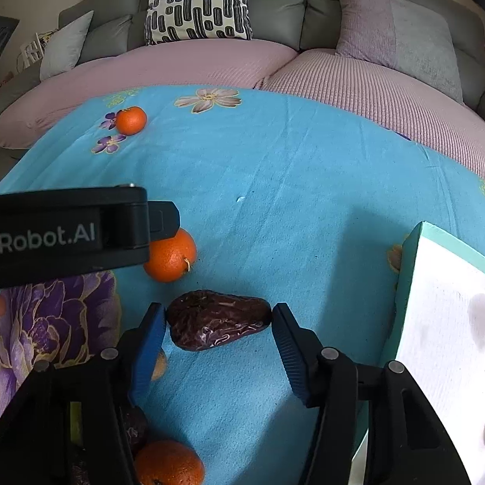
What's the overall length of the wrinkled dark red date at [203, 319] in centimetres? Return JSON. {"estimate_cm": 5.2}
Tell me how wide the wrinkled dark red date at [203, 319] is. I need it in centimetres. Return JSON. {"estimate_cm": 2.8}
